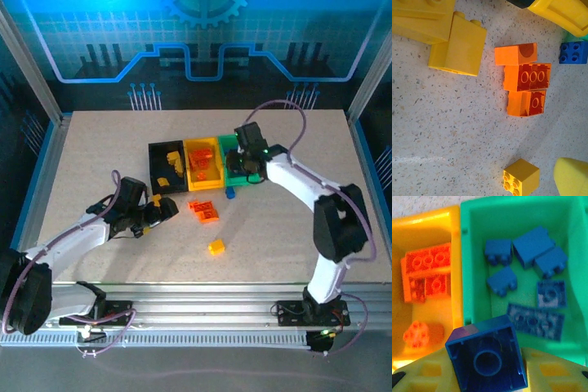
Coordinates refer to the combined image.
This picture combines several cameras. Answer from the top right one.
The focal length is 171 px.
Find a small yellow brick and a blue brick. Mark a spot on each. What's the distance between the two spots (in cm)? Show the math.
Small yellow brick: at (521, 178), depth ≈ 22.2 cm
Blue brick: at (574, 52), depth ≈ 24.6 cm
Gap across the image ≈ 19.2 cm
Depth gap = 24.6 − 22.2 = 2.4 cm
Straight-line distance = √(gap across the image² + depth gap²) = √(19.2² + 2.4²) = 19.3 cm
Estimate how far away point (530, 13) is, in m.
0.21
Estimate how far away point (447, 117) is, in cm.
17.0
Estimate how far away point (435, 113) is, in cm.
16.1
